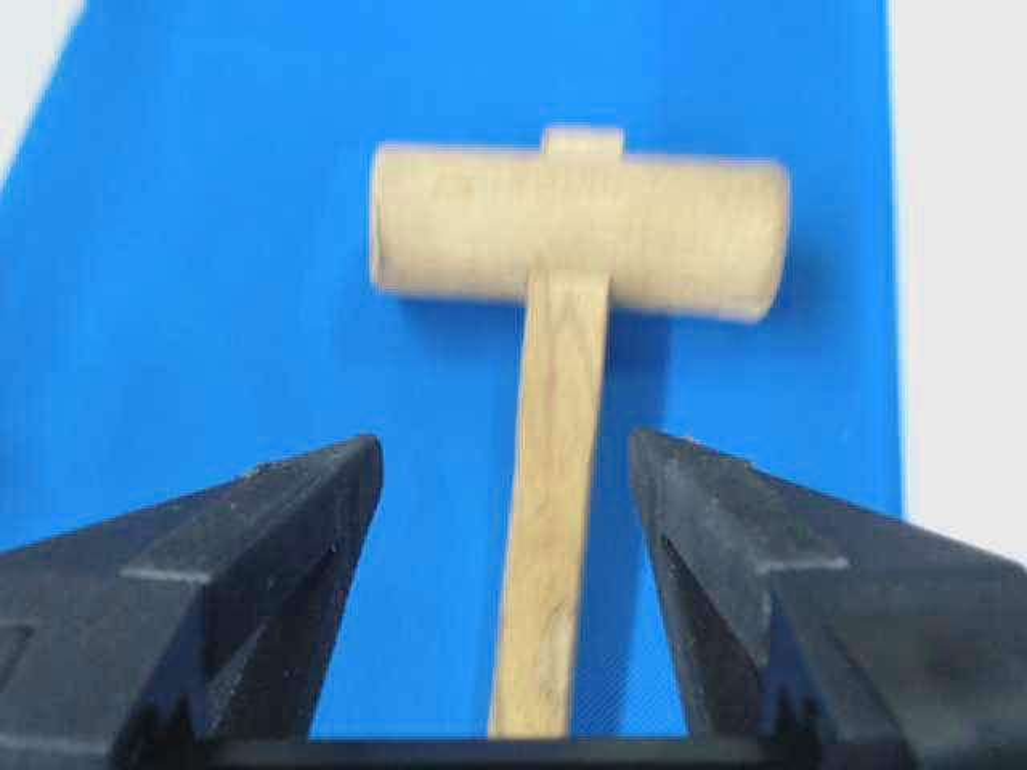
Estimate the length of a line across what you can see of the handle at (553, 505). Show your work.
True size ≈ 1.9 cm
Edges: (513, 502), (588, 509)
Size in pixels = √((588 − 513)² + (509 − 502)²) = 75 px
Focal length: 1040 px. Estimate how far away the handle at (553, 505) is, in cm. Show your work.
Depth = focal length × true size / size in pixels = 1040 × 1.9 / 75 = 26.3 cm
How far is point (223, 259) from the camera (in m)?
0.32
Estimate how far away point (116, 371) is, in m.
0.31
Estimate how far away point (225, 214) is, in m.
0.33
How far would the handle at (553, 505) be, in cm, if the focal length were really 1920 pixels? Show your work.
Depth = focal length × true size / size in pixels = 1920 × 1.9 / 75 = 48.6 cm
